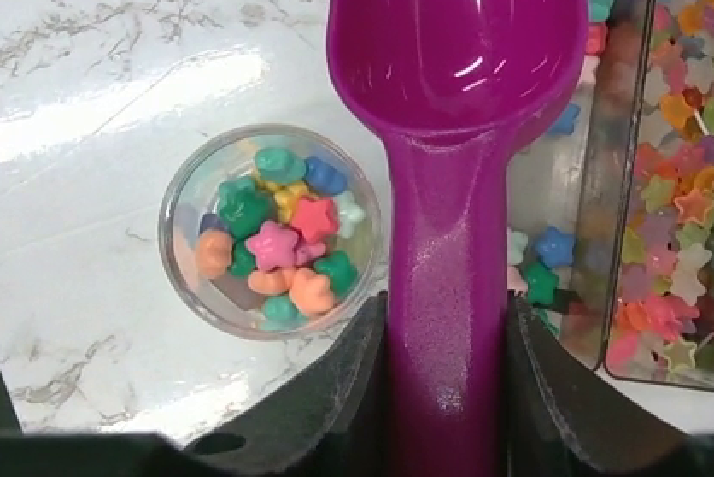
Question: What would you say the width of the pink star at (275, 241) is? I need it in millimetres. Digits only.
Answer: 22

